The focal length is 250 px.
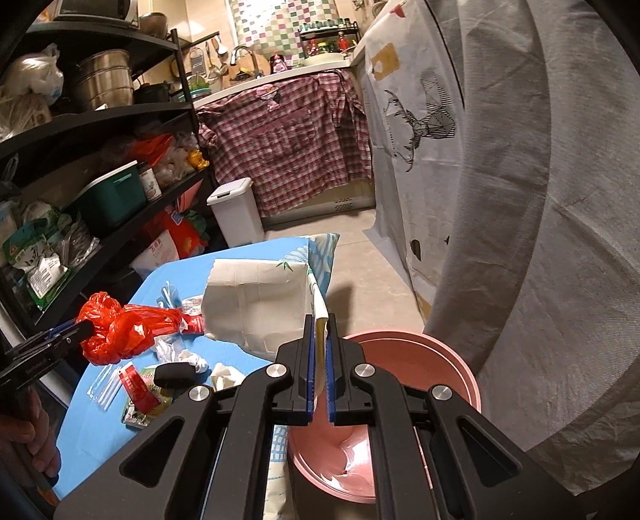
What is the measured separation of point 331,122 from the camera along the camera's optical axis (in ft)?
3.502

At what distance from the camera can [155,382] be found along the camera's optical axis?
25.8 cm

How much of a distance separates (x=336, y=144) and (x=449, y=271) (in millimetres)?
983

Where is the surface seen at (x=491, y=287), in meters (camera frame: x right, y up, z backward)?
(0.233, -0.036, -0.278)

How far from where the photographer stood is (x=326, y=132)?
1.098m

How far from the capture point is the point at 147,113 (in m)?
0.642

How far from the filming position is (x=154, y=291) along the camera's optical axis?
51.9 cm

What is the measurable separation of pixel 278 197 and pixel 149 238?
2.284ft

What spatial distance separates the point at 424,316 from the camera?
65.9 cm

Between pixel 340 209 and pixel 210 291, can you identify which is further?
pixel 340 209

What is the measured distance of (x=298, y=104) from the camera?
102.4 cm

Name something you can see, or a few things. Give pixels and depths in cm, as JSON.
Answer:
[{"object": "pink basin", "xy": [440, 361], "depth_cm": 30.8}, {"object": "paper bag", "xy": [258, 304], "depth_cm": 17.5}]

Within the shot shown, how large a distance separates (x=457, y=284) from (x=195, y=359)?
1.280ft

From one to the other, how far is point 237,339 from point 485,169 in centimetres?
31.1

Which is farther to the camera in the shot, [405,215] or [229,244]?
[229,244]

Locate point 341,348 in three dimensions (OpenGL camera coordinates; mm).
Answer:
(9, -35, -95)

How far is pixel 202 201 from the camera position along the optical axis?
1.204 metres

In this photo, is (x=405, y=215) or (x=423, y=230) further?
(x=405, y=215)
